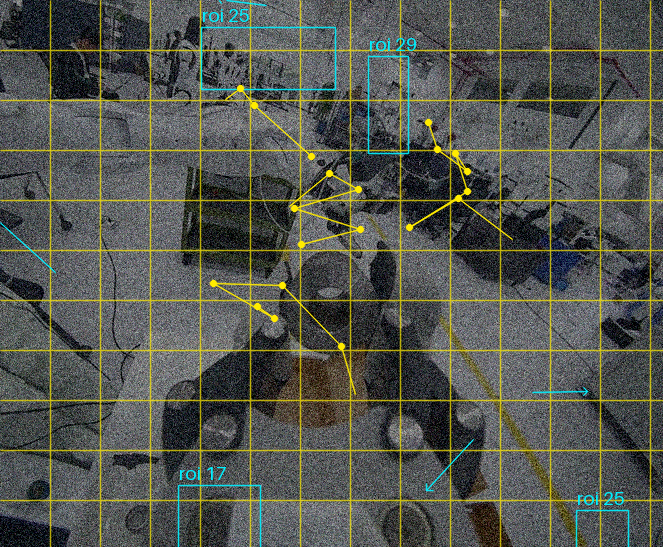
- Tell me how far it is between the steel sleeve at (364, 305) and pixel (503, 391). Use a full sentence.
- A string stretched from the steel sleeve at (364, 305) to pixel (503, 391) would measure 226 cm.
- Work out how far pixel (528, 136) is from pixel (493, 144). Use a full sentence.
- Taking depth into account, pixel (528, 136) and pixel (493, 144) are 76 cm apart.
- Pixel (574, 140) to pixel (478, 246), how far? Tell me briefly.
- Straight-line distance, pixel (574, 140) to pixel (478, 246): 444 cm.
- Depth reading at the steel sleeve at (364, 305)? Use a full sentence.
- From the lens, the steel sleeve at (364, 305) is about 11 cm away.
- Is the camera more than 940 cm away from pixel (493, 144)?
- No.
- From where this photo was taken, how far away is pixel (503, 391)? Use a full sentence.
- Seen from the camera, pixel (503, 391) lies at a depth of 172 cm.
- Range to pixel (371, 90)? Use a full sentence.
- The camera sees pixel (371, 90) at a depth of 523 cm.
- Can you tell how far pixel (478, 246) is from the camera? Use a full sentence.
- The distance from the camera to pixel (478, 246) comes out to 309 cm.
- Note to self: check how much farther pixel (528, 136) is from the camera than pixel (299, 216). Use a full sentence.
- The extra depth of pixel (528, 136) over pixel (299, 216) is 273 cm.
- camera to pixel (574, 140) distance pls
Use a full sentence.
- Measured from the camera, pixel (574, 140) is 476 cm away.
